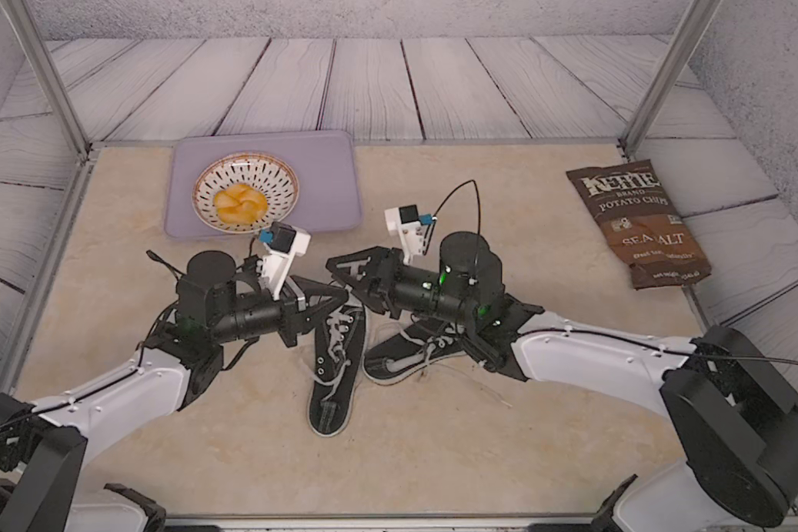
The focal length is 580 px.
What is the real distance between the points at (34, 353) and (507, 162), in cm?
95.3
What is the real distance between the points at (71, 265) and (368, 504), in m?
0.65
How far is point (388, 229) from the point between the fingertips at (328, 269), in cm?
9.9
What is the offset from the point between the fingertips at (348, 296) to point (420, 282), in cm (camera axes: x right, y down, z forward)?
8.8, -2.8, -5.6
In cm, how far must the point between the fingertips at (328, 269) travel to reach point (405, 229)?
11.8
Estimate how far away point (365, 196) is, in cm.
114.4
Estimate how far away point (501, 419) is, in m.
0.87
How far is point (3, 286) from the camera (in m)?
0.98
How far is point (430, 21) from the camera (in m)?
1.05
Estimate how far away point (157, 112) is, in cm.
120.6
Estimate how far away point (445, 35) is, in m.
1.07
